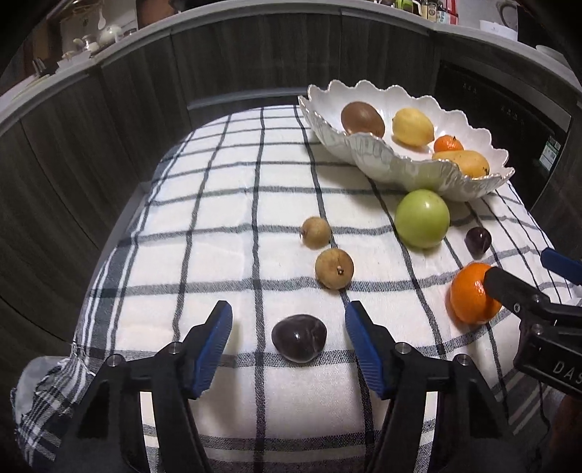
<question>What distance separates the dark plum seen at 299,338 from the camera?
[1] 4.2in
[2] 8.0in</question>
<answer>1</answer>
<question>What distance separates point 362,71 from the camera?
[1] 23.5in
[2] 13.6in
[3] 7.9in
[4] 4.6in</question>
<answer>1</answer>
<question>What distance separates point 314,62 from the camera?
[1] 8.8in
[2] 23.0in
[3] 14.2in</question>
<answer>2</answer>
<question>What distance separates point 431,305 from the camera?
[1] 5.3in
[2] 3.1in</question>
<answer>1</answer>
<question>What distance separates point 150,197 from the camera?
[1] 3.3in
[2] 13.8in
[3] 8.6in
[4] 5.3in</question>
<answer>3</answer>
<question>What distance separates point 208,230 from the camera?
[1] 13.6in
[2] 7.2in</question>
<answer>2</answer>
